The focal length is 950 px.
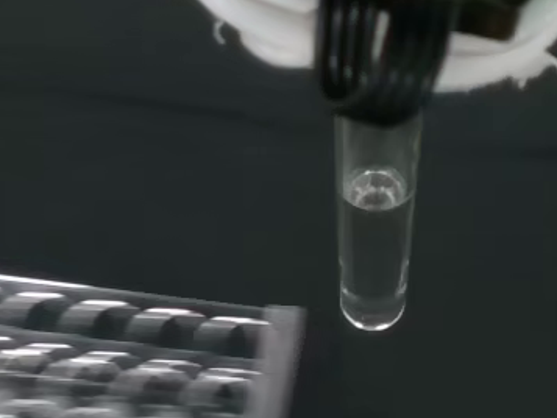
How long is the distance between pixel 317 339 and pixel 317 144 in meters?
0.12

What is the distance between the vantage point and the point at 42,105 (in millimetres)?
498

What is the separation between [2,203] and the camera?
17.78 inches

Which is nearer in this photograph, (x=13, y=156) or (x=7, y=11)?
(x=13, y=156)

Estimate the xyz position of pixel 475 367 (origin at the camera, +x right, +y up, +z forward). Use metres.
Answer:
(0.084, -0.068, 0.411)

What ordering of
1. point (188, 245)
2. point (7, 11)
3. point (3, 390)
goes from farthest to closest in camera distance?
point (7, 11)
point (188, 245)
point (3, 390)

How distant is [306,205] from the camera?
0.47m

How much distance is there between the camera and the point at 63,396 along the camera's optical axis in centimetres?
38.1

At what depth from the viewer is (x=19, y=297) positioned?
0.41 m

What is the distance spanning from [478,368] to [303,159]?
0.14 metres

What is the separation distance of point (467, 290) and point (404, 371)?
0.06m

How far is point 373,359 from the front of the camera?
1.344 feet

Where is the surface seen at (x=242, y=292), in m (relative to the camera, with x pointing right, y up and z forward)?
(-0.016, -0.038, 0.428)

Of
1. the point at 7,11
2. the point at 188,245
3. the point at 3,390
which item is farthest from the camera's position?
the point at 7,11

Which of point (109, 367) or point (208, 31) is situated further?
point (208, 31)

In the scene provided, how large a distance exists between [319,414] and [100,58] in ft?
0.80

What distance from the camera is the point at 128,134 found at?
19.24 inches

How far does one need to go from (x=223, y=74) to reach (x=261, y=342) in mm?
178

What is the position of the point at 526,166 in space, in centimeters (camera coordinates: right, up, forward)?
(12.6, 2.2, 49.4)

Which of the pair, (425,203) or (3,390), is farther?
(425,203)

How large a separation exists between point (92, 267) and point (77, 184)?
0.05 meters

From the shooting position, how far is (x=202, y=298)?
0.42 m

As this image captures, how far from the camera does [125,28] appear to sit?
0.54 m
